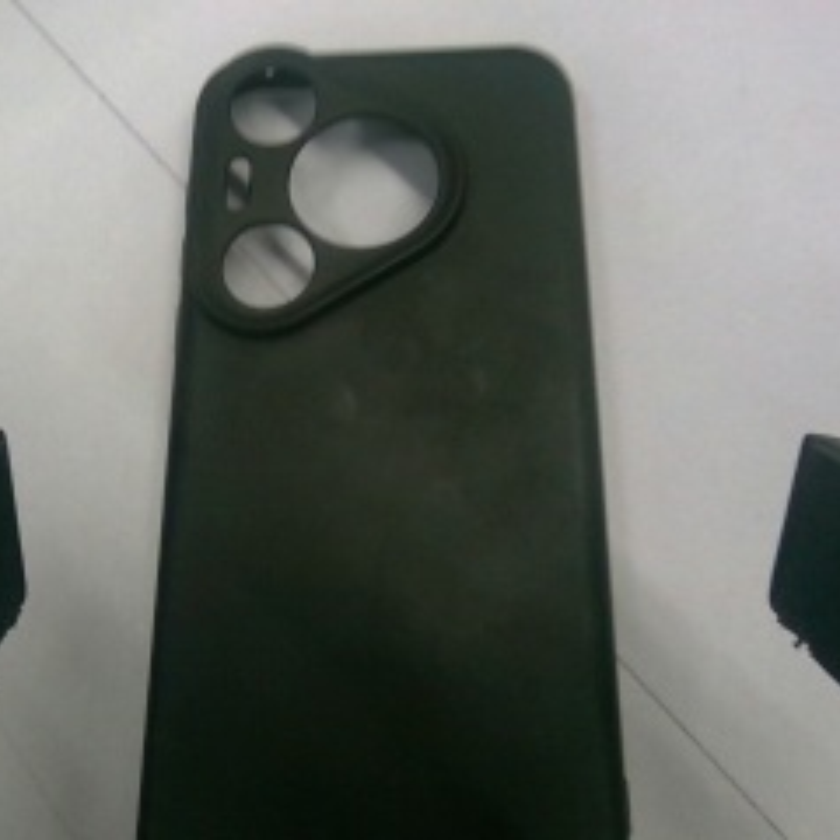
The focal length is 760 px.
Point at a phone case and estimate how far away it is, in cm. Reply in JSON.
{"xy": [390, 474], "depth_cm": 13.3}
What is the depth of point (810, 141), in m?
0.15
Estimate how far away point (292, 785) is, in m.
0.12
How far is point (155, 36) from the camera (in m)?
0.17
